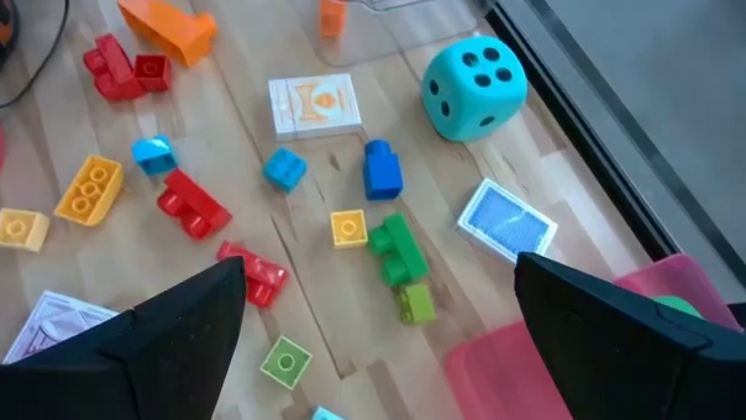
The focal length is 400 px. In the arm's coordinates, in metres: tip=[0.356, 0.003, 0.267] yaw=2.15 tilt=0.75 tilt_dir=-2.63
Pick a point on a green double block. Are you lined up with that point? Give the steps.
Green double block: at (392, 251)
Going straight down, the gripper lands at: (344, 343)
Offset right in the image ≈ 0.045 m
Offset up in the image ≈ 0.083 m
Image right, in the arm's axes = (cos(yaw), sin(yaw)) = (cos(2.15), sin(2.15)) = (-0.547, 0.837)
Image up, in the arm's axes = (-sin(yaw), cos(yaw)) = (-0.837, -0.547)
Move = offset right * image right + offset up * image up = 0.045 * (-0.547, 0.837) + 0.083 * (-0.837, -0.547) = (-0.094, -0.008) m
New position = tip + move = (0.356, 0.003) + (-0.094, -0.008) = (0.262, -0.005) m
Distance to move = sqrt((-0.094)^2 + (-0.008)^2) = 0.094 m
Lined up (within 0.02 m)? 0.094 >= 0.02, so no
